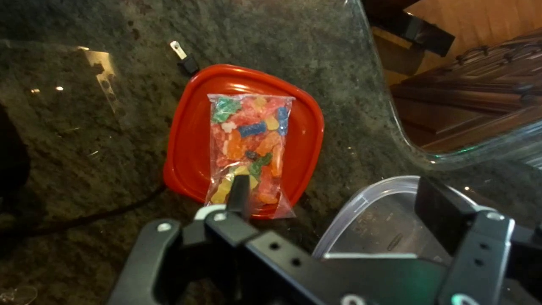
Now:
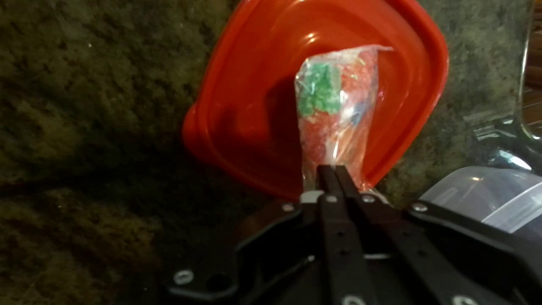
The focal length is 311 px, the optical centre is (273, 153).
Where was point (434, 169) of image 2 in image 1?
[344, 189]
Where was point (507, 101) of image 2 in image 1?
[385, 134]
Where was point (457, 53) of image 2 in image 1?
[331, 107]
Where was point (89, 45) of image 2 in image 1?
[110, 136]
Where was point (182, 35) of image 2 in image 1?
[156, 124]
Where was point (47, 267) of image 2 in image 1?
[96, 273]
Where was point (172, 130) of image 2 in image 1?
[158, 178]
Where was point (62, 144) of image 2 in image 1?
[100, 193]
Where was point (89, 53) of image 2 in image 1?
[110, 141]
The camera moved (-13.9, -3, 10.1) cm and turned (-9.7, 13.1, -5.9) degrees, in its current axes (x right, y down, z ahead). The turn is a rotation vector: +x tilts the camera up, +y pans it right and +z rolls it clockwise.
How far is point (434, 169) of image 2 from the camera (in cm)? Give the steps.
In image 1: (344, 189)
Lens distortion: small
Corrected for the turn = (344, 189) rotated by (9.7, -13.1, 5.9) degrees = (270, 139)
Disparity in x = 270 − 434 = -164 px
Pixels from centre = 270 − 273 = -3 px
Depth = (focal length × move right − pixels from centre × move ahead) ÷ disparity = (311 × (-13.9) − (-3) × 10.1) ÷ (-164) = (-4322.9 − (-30.3)) ÷ (-164) = -4292.6 ÷ (-164) = 26.2 cm
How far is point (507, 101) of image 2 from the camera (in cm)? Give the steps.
In image 1: (385, 134)
Lens distortion: small
Corrected for the turn = (385, 134) rotated by (9.7, -13.1, 5.9) degrees = (315, 90)
Disparity in x = 315 − 507 = -192 px
Pixels from centre = 315 − 273 = 42 px
Depth = (focal length × move right − pixels from centre × move ahead) ÷ disparity = (311 × (-13.9) − 42 × 10.1) ÷ (-192) = (-4322.9 − 424.2) ÷ (-192) = -4747.1 ÷ (-192) = 24.7 cm
